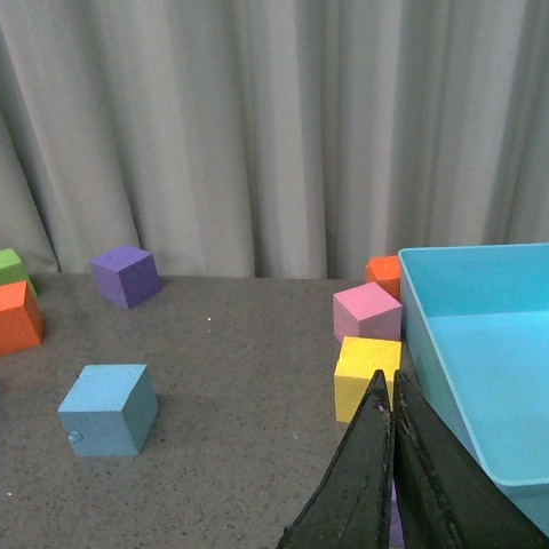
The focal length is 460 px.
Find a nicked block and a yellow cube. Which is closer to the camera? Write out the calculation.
Nicked block: at (108, 411), depth ~ 37.9 cm
Yellow cube: at (365, 355), depth ~ 43.5 cm
Compare the depths: 37.9 < 43.5
Closer: nicked block
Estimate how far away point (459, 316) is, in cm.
59.8
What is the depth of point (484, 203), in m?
0.63
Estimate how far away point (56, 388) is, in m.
0.49
